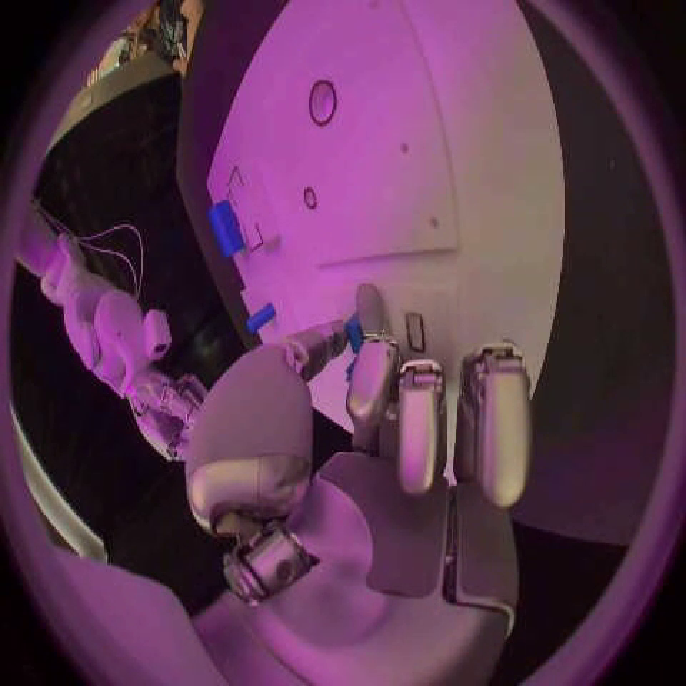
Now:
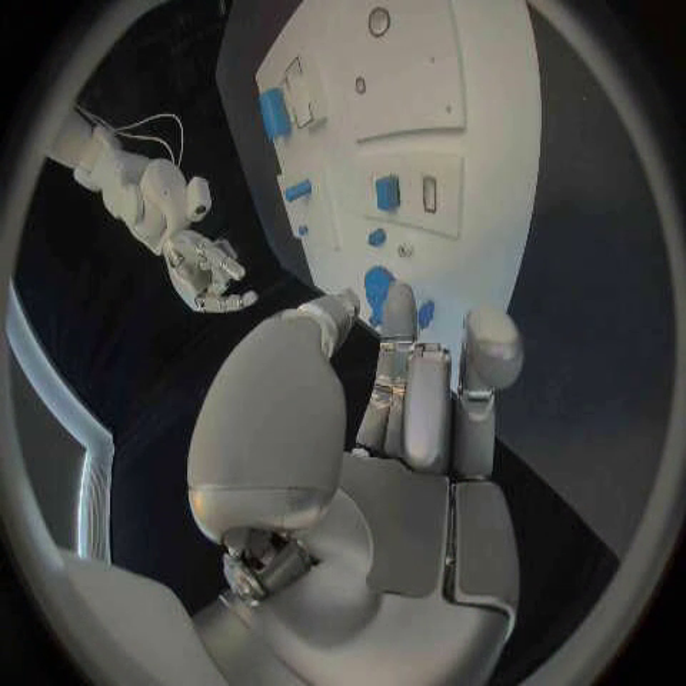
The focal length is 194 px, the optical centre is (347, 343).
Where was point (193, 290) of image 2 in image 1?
[163, 440]
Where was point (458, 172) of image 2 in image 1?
[451, 304]
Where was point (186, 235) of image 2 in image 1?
[148, 378]
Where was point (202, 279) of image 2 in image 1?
[171, 426]
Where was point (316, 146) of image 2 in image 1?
[275, 268]
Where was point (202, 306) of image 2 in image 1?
[175, 455]
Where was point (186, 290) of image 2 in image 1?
[156, 439]
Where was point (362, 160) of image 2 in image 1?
[327, 290]
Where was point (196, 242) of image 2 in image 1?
[158, 389]
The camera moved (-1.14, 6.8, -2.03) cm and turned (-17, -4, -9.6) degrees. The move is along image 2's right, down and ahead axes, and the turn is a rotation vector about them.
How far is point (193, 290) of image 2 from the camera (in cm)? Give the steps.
In image 1: (163, 440)
Lens distortion: too large to triangulate
Estimated depth ≈ 24.7 cm
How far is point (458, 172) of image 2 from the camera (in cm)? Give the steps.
In image 1: (451, 304)
Lens distortion: too large to triangulate
Estimated depth ≈ 11.1 cm
